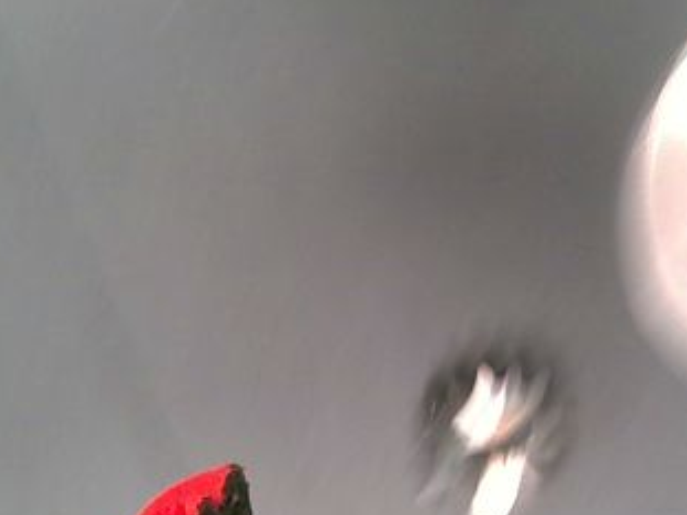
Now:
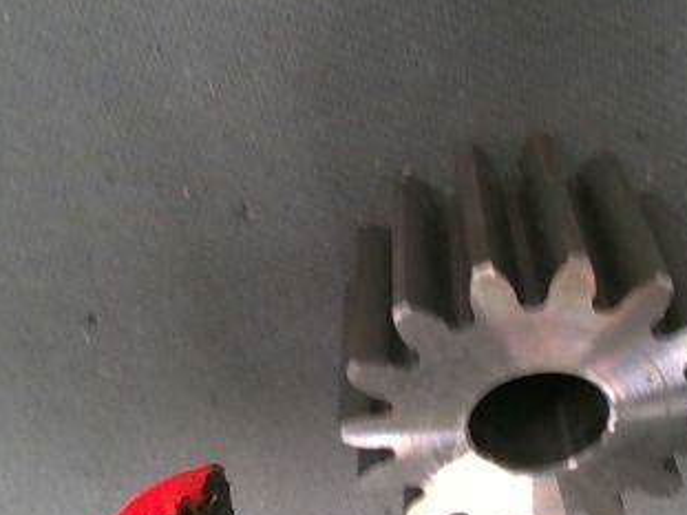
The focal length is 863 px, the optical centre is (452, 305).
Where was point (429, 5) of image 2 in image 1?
[426, 305]
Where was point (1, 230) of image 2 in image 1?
[253, 396]
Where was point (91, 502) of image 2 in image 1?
out of view
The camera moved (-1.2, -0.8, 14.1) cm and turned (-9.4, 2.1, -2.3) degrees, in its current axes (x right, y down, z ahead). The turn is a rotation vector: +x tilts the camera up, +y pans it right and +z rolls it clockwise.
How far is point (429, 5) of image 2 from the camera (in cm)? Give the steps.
In image 1: (426, 305)
Lens distortion: small
With the camera's turn undone = (426, 305) rotated by (9.4, -2.1, 2.3) degrees = (397, 160)
Disparity in y = 160 - 5 = 155 px
Pixels from centre = 160 - 305 = -145 px
Depth = (focal length · move down - pixels from centre · move ahead) / disparity = (863 · (-0.8) - (-145) · 14.1) / 155 = (-690.4 - (-2044.5)) / 155 = 1354.1 / 155 = 8.7 cm
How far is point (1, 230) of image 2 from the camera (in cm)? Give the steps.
In image 1: (253, 396)
Lens distortion: small
With the camera's turn undone = (253, 396) rotated by (9.4, -2.1, 2.3) degrees = (219, 245)
Disparity in x = 219 - 1 = 218 px
Pixels from centre = 219 - 452 = -233 px
Depth = (focal length · move right - pixels from centre · move ahead) / disparity = (863 · (-1.2) - (-233) · 14.1) / 218 = (-1035.6 - (-3285.3)) / 218 = 2249.7 / 218 = 10.3 cm
